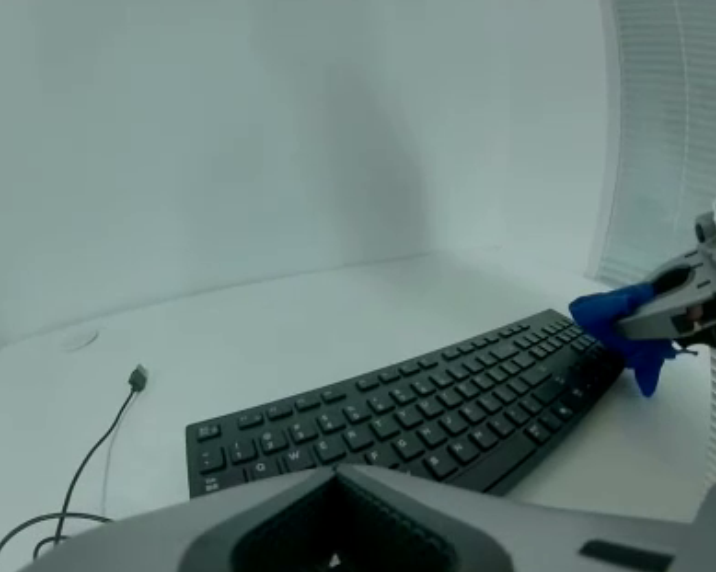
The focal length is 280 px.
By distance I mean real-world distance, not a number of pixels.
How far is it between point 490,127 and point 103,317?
3.117 feet

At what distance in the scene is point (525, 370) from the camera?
23.5cm

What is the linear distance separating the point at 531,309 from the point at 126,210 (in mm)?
653

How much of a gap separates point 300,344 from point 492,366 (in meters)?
0.20

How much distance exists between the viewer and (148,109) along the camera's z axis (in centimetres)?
32.8

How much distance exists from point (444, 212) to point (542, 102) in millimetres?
390

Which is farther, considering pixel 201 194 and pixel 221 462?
pixel 201 194

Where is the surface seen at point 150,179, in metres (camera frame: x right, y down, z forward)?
(-0.317, -0.177, 0.363)

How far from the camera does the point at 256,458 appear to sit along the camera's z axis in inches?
5.63

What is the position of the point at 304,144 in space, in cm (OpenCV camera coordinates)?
(-9.0, -25.2, 47.0)

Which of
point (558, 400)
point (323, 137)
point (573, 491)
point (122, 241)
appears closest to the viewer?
point (573, 491)

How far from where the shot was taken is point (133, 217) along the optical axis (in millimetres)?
364

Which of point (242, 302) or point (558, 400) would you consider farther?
point (242, 302)

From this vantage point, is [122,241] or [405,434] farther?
[122,241]

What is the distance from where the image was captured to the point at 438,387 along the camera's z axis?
211 mm

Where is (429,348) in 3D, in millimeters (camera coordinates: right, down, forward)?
(81, 69, 303)

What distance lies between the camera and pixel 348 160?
0.52m

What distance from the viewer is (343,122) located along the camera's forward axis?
0.49 metres

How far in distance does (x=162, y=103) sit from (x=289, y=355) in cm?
42.4

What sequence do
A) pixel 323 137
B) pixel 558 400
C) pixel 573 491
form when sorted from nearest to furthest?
1. pixel 573 491
2. pixel 558 400
3. pixel 323 137

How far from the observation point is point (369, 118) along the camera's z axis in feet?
1.68

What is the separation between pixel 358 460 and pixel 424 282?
38.6cm

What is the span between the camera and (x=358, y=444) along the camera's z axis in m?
0.16
